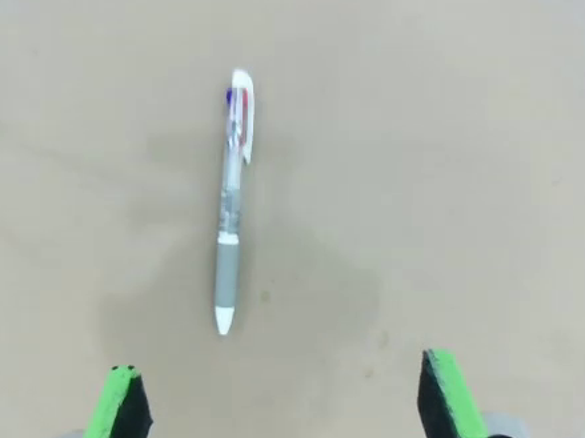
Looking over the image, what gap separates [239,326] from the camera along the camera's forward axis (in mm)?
258

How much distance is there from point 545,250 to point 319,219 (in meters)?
0.16

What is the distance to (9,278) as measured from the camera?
23.1 cm

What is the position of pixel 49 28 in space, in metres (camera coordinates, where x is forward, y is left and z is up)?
(0.229, 0.132, 0.108)

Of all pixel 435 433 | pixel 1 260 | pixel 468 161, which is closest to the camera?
pixel 435 433

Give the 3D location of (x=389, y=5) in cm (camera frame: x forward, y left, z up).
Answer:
(26.7, -5.9, 12.8)

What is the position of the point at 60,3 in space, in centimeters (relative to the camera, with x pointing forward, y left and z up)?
(23.0, 12.7, 12.3)

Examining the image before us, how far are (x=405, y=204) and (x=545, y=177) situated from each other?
10.8 centimetres

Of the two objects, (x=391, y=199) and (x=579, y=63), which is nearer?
(x=391, y=199)

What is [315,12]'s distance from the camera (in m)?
0.26

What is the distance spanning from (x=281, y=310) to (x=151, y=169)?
0.342ft

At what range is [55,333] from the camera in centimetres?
23.8

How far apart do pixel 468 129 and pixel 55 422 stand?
303mm

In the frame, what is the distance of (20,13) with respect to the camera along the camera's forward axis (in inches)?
8.86

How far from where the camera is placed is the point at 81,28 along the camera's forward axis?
0.23 meters

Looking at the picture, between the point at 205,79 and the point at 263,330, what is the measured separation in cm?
14.1

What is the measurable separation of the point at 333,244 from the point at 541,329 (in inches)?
6.56

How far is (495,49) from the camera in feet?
0.93

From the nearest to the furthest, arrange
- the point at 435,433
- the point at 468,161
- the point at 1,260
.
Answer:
the point at 435,433 → the point at 1,260 → the point at 468,161

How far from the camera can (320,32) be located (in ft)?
0.85

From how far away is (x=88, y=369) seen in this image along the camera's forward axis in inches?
9.54

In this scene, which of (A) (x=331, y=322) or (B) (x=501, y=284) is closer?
(A) (x=331, y=322)

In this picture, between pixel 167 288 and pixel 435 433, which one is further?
pixel 167 288
